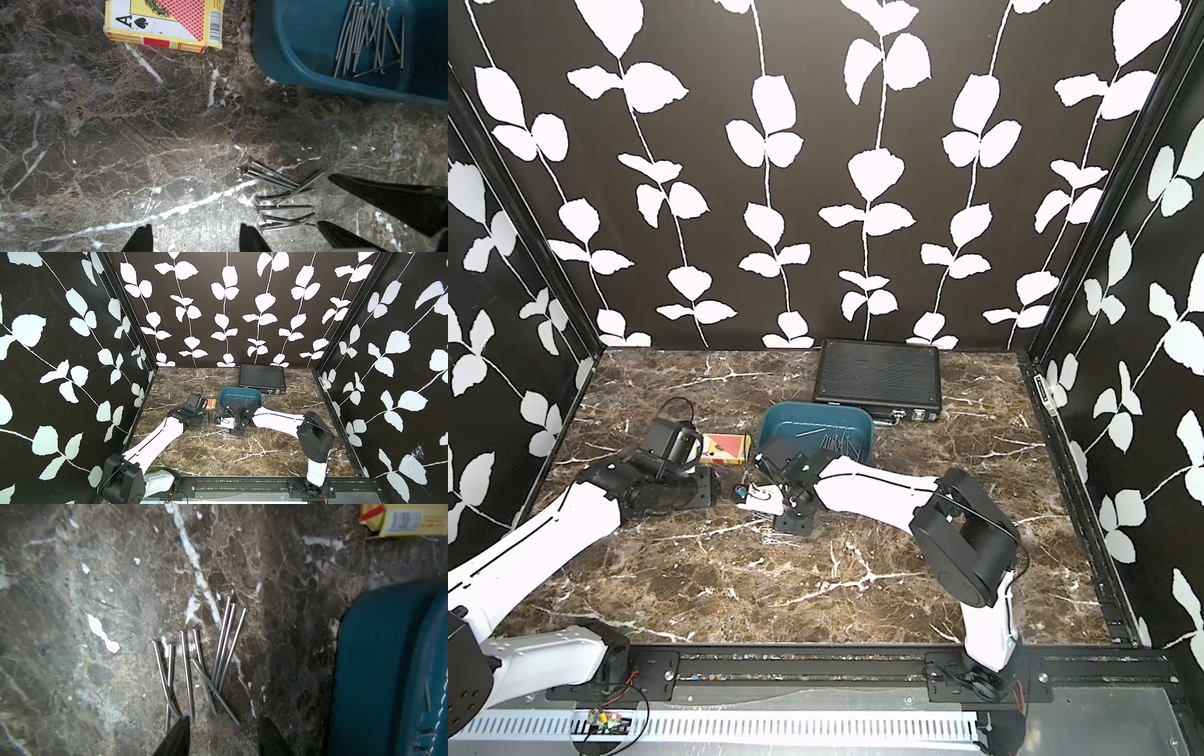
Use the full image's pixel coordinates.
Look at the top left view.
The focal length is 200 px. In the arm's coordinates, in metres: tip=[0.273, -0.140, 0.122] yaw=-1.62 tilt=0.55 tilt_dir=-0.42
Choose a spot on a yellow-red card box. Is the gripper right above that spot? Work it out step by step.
Yellow-red card box: pixel (164, 2)
Going straight down, the gripper lands at: (174, 181)
Gap right in the image: about -0.011 m
Gap up in the image: about 0.159 m
Image right, in the arm's axes = (cos(yaw), sin(yaw)) = (cos(-1.62), sin(-1.62)) = (-0.049, -0.999)
Image up, in the arm's axes = (-sin(yaw), cos(yaw)) = (0.999, -0.049)
Move = gap right * image right + gap up * image up = -0.011 * (-0.049, -0.999) + 0.159 * (0.999, -0.049) = (0.159, 0.003) m
Goal = tip + move = (0.273, -0.140) + (0.159, 0.003) = (0.432, -0.137) m
Distance to move = sqrt(0.159^2 + 0.003^2) = 0.159 m
Lined up (within 0.02 m)? 0.159 >= 0.02, so no
